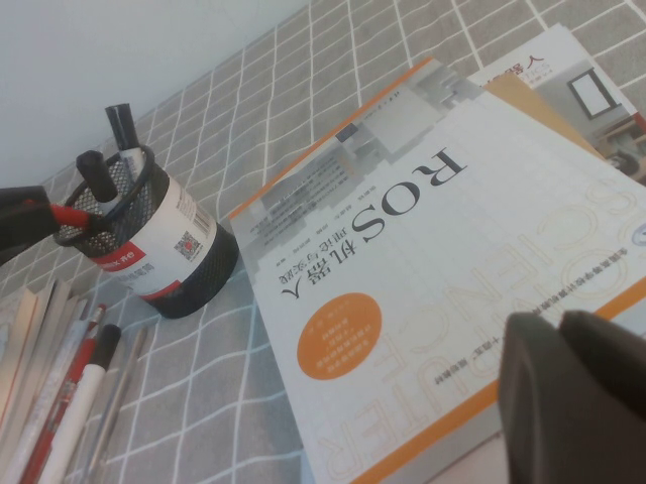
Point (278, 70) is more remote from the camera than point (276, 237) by twenty-six centimetres.
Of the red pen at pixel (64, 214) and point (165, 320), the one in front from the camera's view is the red pen at pixel (64, 214).
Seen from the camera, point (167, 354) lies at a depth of forty-four centimetres.
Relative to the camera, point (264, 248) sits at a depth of forty centimetres.
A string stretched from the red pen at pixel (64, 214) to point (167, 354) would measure twelve centimetres.
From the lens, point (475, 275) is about twenty-seven centimetres away.
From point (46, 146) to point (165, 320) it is forty-six centimetres.
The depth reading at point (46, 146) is eighty-two centimetres.
